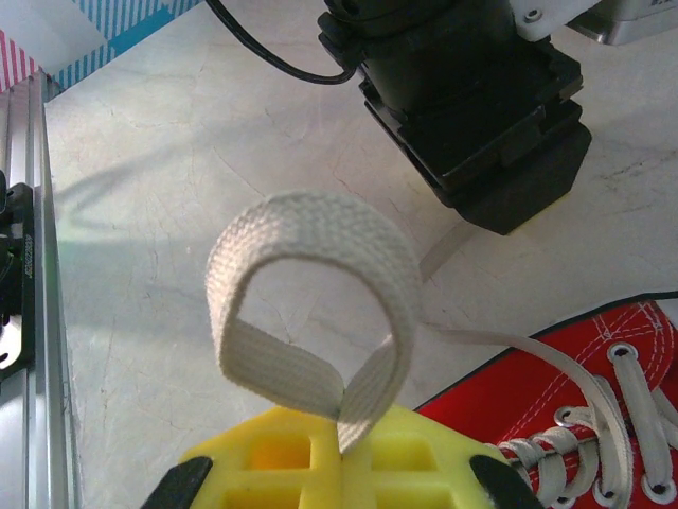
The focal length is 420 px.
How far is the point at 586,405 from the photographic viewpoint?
15.3cm

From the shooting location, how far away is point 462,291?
22.5cm

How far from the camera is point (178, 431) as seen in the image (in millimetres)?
239

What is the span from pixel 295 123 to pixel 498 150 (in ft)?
0.694

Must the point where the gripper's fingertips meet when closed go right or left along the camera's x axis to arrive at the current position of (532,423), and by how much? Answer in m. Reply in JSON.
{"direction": "right", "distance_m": 0.074}

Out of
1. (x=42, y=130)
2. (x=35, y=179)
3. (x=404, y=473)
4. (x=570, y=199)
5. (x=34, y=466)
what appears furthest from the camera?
(x=42, y=130)

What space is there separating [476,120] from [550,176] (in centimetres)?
4.9

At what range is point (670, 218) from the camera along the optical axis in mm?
208

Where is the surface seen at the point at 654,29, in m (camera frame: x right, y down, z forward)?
(0.127, -0.090, 0.164)

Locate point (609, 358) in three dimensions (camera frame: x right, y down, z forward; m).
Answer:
(0.106, 0.039, 0.158)

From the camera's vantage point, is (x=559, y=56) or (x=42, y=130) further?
(x=42, y=130)

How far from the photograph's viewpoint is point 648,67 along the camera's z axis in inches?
9.88

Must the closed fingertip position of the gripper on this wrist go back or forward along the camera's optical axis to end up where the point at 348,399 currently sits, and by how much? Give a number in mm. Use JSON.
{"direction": "back", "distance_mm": 17}

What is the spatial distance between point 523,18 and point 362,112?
0.170 metres

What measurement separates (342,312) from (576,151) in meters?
0.141

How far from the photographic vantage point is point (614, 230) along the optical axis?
0.701 feet

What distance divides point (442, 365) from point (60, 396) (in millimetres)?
251

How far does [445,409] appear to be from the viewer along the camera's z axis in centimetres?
17.2

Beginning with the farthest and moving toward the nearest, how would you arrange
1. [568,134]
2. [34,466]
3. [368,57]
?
[34,466], [568,134], [368,57]

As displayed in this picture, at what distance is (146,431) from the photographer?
0.806 ft

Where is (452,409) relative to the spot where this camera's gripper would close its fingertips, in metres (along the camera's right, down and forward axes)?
(0.048, 0.029, 0.079)

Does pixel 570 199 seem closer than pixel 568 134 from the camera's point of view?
No

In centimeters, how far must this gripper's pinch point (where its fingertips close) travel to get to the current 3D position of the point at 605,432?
10.3

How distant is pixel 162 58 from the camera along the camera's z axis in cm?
44.1

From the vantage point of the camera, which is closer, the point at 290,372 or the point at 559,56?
the point at 290,372

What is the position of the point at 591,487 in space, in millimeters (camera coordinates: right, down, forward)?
(85, 76, 135)

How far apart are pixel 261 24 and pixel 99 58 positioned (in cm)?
27.3
